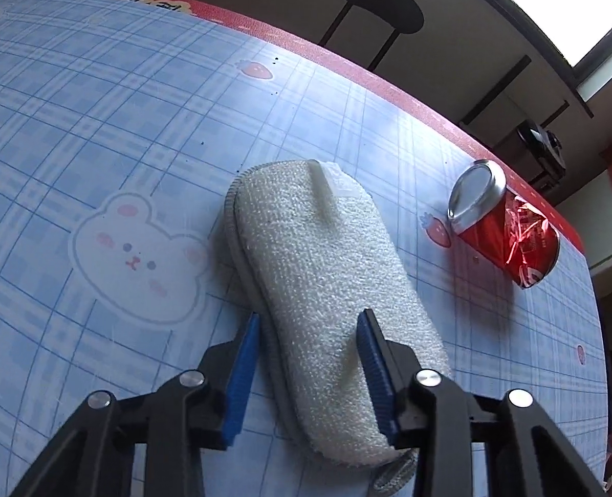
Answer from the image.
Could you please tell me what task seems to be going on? The gripper seems to be about to pick up the whitish, sponge-like pad.
From the camera's point of view, is the surface at (270, 133) or the surface at (101, 172) farther away? Use a full sentence. As for the surface at (101, 172) and the surface at (270, 133), the farther away is the surface at (270, 133).
Give me the range from the camera to the blue checked tablecloth seen at (53, 119). Use a full sentence. The camera sees the blue checked tablecloth seen at (53, 119) at a depth of 5.0 inches.
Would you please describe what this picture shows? A black and blue gripper is held over a pale, textured, sponge-like pad on a blue checked tablecloth with a cartoon animal face, with a crumpled red and silver can lying nearby and chairs in the background.
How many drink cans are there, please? There is one drink can.
Estimate the camera's range to the white oblong sponge seen at (319, 273). Use a full sentence. From where the picture was taken, the white oblong sponge seen at (319, 273) is about 5.0 inches away.
